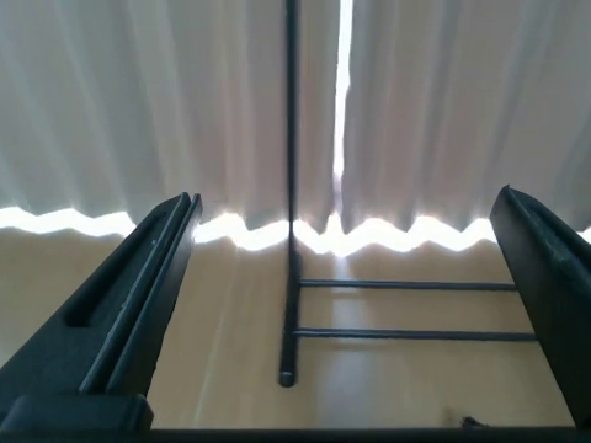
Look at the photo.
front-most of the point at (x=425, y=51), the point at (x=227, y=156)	The point at (x=425, y=51).
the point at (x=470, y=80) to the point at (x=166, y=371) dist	94.9 cm.
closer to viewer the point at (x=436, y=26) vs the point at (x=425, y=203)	The point at (x=436, y=26).
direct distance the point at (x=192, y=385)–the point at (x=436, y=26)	92.5 cm.
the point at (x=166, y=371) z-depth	86.9 cm.
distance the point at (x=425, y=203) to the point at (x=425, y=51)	42.7 cm.
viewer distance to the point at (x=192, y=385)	84.4 cm.
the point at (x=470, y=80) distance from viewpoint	91.5 cm.
